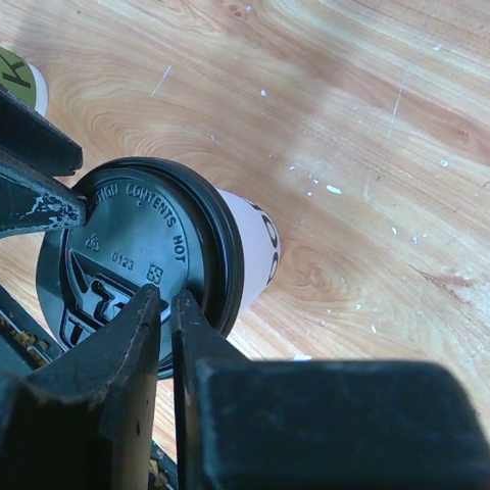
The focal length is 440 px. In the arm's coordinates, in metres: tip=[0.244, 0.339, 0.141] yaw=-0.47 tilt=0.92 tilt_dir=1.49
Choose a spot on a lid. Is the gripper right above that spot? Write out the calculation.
Lid: pixel (156, 237)
Spot straight below the gripper: (175, 292)
Gap right in the picture ≈ -0.007 m
Gap up in the picture ≈ 0.019 m
Picture right, in the arm's axes = (cos(yaw), sin(yaw)) = (cos(-0.47), sin(-0.47)) = (0.892, -0.453)
Picture up, in the arm's axes = (-sin(yaw), cos(yaw)) = (0.453, 0.892)
Move = gap right × picture right + gap up × picture up = -0.007 × (0.892, -0.453) + 0.019 × (0.453, 0.892) = (0.002, 0.020) m
Goal = tip + move = (0.244, 0.339) + (0.002, 0.020) = (0.246, 0.359) m
Length of the move = √(0.002² + 0.020²) = 0.02010 m
Lined up (within 0.02 m)? 0.02010 ≥ 0.02, so no
